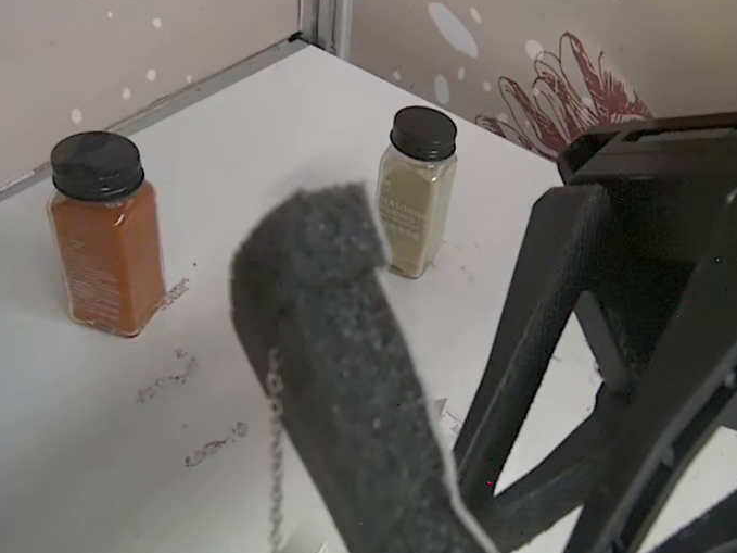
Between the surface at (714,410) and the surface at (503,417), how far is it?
Between the surface at (503,417) and the surface at (714,410), the distance is 4.3 centimetres.
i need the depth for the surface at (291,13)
Along the camera's viewing axis, the surface at (291,13) is 80.3 centimetres out.
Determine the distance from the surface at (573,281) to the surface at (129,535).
The distance from the surface at (573,281) to the surface at (129,535) is 30.3 centimetres.
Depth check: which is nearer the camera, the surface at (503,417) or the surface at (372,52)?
Between the surface at (503,417) and the surface at (372,52), the one more in the foreground is the surface at (503,417).
